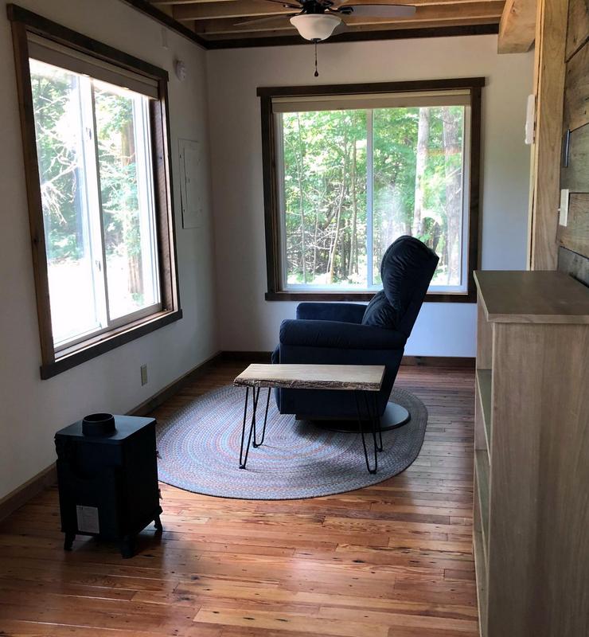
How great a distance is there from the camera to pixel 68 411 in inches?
132

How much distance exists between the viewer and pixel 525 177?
16.3ft

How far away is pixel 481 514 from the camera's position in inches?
77.4

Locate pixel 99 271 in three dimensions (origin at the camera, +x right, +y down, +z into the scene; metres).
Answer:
(-1.08, -0.26, 3.76)

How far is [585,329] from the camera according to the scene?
1.48 meters

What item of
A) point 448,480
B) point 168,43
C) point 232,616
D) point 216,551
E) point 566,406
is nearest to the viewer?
point 566,406

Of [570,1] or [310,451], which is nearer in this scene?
[570,1]

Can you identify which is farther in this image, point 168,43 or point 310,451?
point 168,43

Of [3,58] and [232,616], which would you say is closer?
[232,616]

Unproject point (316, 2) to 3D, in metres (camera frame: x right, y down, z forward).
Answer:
(0.11, -1.56, 3.35)

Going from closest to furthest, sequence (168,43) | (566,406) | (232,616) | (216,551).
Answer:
1. (566,406)
2. (232,616)
3. (216,551)
4. (168,43)

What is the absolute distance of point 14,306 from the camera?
2.95 m

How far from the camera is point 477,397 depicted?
2258 millimetres

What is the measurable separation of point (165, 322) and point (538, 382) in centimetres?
327

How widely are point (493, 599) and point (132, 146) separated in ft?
11.4

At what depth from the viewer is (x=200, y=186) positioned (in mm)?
5152

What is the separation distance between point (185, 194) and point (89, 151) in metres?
1.23

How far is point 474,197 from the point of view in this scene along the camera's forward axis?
5.04 metres

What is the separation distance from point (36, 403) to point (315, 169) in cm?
302

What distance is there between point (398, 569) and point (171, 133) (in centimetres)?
326

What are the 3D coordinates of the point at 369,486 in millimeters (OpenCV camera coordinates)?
(351, 782, 3160)

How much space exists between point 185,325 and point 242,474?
1.83 m

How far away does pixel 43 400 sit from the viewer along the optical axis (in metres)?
3.15
